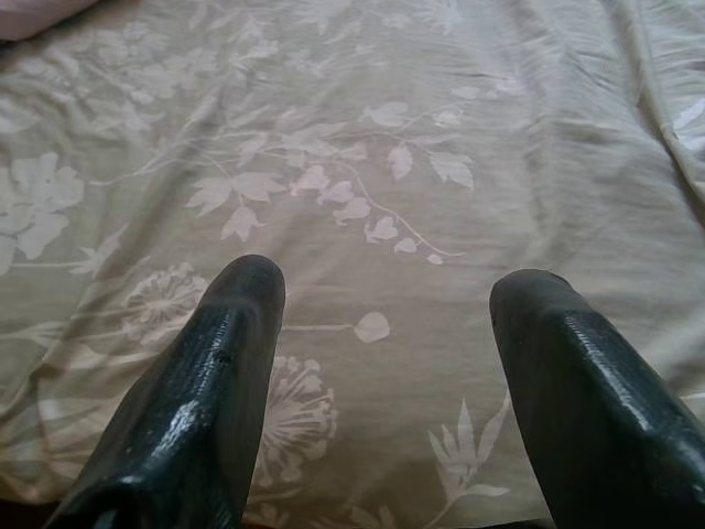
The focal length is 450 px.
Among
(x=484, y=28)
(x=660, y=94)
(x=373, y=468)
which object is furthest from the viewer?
(x=484, y=28)

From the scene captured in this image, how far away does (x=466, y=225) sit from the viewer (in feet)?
1.09

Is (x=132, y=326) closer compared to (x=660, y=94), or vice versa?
(x=132, y=326)

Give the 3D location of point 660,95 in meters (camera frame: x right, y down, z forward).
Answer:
(0.269, -0.147, 0.390)

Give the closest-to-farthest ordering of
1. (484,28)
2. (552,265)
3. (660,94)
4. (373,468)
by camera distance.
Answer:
(373,468) < (552,265) < (660,94) < (484,28)

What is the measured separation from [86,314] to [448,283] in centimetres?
25.0

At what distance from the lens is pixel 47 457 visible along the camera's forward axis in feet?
0.92

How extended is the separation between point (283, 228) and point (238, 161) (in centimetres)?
8.1

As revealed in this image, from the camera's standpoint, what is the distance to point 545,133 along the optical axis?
1.217 ft

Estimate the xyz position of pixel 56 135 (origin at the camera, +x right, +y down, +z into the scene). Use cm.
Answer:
(-26.2, -11.1, 38.8)

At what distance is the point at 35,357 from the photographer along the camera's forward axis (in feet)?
0.97

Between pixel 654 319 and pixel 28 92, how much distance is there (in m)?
0.55

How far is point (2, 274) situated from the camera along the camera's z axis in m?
0.32

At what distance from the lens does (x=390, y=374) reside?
0.28 m

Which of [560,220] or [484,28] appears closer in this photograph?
[560,220]

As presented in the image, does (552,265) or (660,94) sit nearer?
(552,265)

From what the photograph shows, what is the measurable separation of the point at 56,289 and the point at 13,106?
21.1cm

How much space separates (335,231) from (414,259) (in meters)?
0.06

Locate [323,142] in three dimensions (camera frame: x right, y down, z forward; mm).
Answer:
(-27, -101, 379)

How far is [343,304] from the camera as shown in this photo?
30.3 cm

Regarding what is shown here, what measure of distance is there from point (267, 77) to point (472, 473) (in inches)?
14.70

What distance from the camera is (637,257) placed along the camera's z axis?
311 mm

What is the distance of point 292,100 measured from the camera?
1.332 feet
